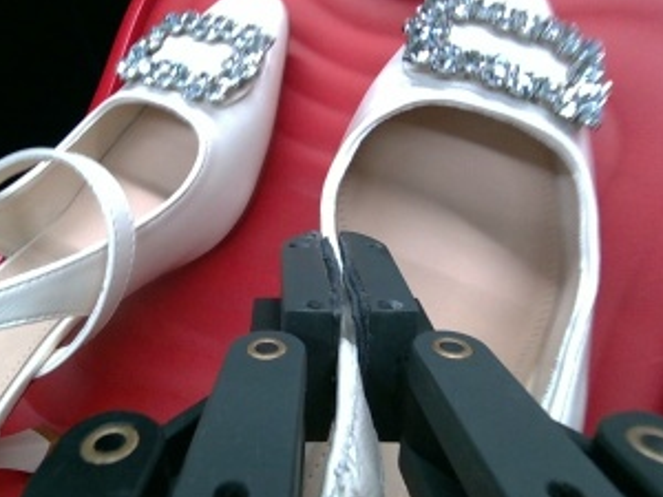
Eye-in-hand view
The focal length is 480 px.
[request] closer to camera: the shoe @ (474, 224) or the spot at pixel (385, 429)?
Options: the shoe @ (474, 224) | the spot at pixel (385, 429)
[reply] the spot at pixel (385, 429)
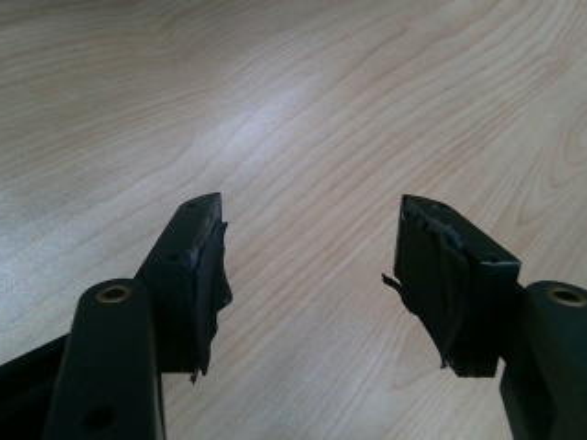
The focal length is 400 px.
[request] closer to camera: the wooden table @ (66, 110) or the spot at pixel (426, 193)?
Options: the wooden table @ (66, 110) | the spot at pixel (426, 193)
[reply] the wooden table @ (66, 110)
